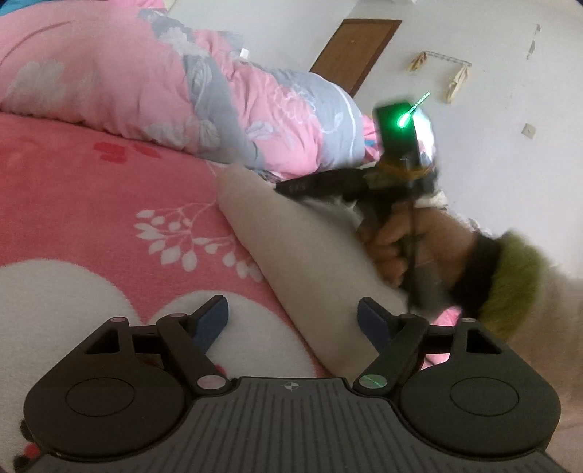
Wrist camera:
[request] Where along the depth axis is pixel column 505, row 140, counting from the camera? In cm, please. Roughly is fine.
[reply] About 116 centimetres.
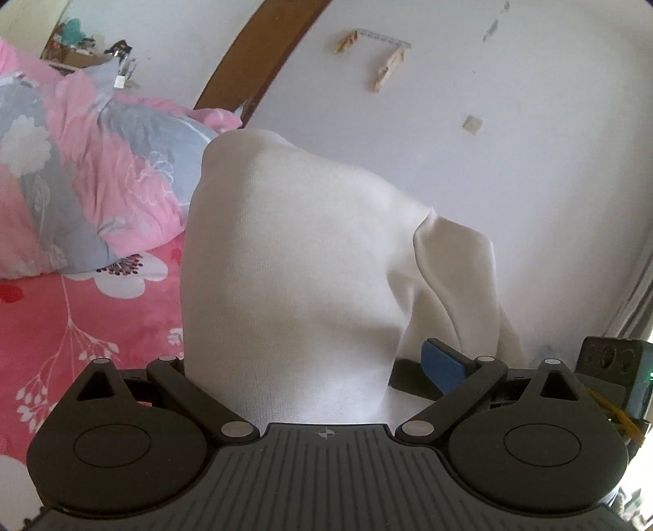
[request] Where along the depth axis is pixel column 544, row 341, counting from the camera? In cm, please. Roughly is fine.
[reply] About 123 centimetres.
